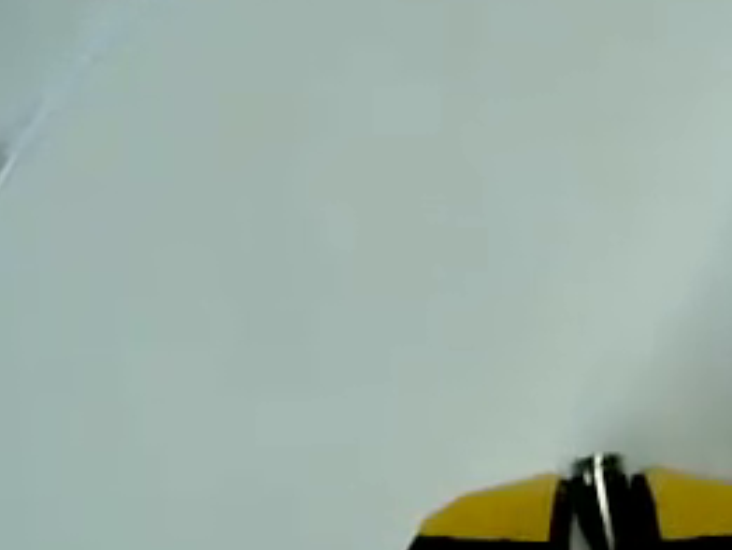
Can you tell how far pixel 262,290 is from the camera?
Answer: approx. 177 millimetres
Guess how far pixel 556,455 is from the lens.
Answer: approx. 126 millimetres
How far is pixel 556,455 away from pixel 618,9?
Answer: approx. 138 millimetres
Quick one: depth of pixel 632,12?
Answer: approx. 162 millimetres
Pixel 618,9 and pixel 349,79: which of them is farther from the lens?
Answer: pixel 349,79
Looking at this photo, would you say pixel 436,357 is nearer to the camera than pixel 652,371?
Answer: no
